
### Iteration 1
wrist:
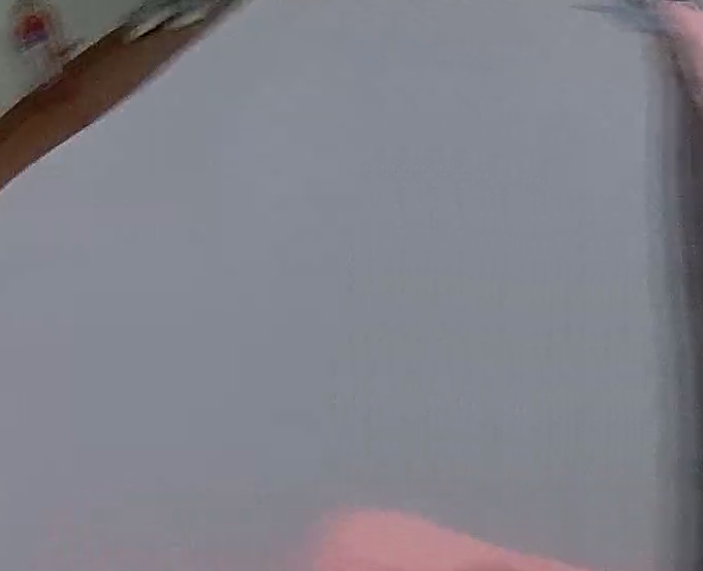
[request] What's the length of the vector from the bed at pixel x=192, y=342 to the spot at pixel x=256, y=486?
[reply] about 60 mm
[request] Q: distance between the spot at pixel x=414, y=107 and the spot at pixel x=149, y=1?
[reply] about 2116 mm
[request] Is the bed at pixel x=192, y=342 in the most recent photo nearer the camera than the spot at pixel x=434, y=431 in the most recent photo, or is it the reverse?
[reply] the spot at pixel x=434, y=431 in the most recent photo
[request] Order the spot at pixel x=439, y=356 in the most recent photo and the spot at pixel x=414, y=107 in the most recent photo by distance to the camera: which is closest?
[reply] the spot at pixel x=439, y=356 in the most recent photo

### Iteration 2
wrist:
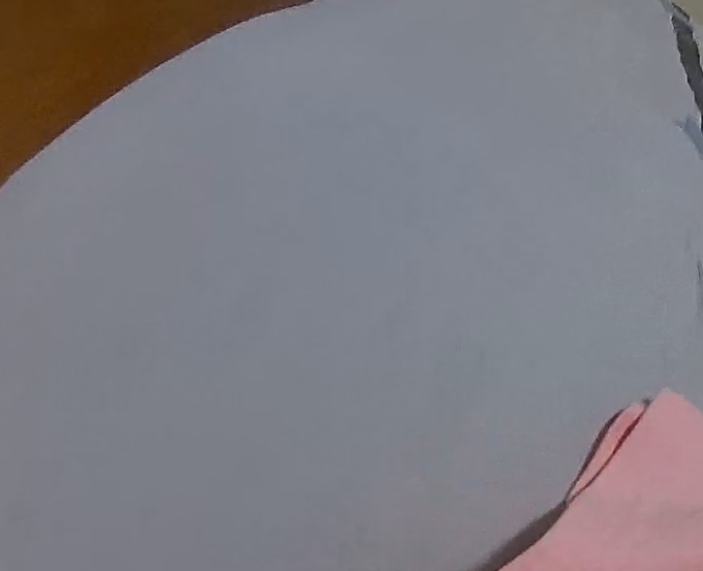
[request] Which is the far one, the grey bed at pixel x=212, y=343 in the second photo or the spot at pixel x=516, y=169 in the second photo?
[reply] the spot at pixel x=516, y=169 in the second photo

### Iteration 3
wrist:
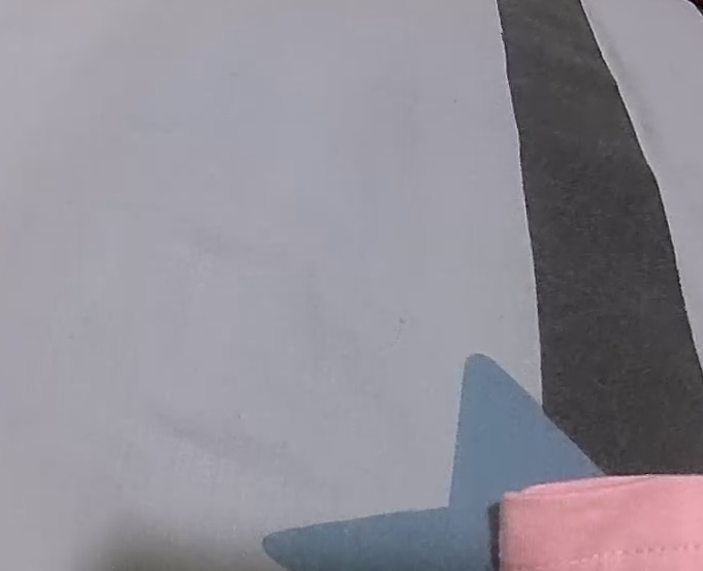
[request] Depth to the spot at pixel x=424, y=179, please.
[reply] about 175 mm
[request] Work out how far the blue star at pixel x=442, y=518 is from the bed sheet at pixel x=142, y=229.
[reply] about 108 mm
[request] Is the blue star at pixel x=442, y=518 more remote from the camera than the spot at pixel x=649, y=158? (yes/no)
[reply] no
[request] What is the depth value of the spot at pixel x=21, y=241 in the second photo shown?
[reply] about 178 mm
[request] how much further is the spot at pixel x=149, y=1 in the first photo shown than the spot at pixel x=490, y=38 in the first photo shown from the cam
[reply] about 1662 mm

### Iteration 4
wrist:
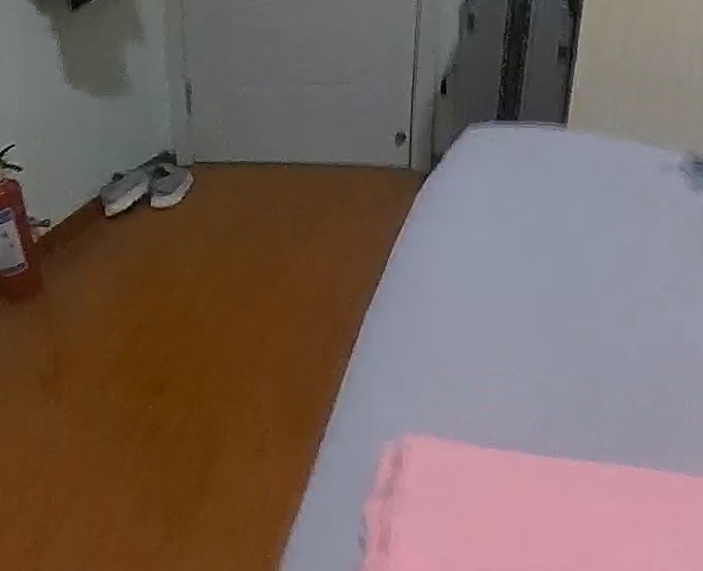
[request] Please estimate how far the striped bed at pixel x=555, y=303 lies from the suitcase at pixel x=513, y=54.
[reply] about 1158 mm
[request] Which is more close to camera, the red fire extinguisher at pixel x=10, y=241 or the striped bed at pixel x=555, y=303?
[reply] the striped bed
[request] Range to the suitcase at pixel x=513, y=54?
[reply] about 1411 mm
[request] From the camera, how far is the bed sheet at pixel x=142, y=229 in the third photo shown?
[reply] about 166 mm
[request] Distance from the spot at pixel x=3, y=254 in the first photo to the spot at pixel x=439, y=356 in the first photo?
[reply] about 208 mm
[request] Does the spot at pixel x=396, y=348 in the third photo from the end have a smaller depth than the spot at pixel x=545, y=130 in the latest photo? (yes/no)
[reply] yes
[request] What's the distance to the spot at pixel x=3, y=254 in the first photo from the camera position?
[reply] about 262 mm
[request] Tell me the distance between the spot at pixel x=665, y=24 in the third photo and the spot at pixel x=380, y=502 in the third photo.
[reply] about 254 mm
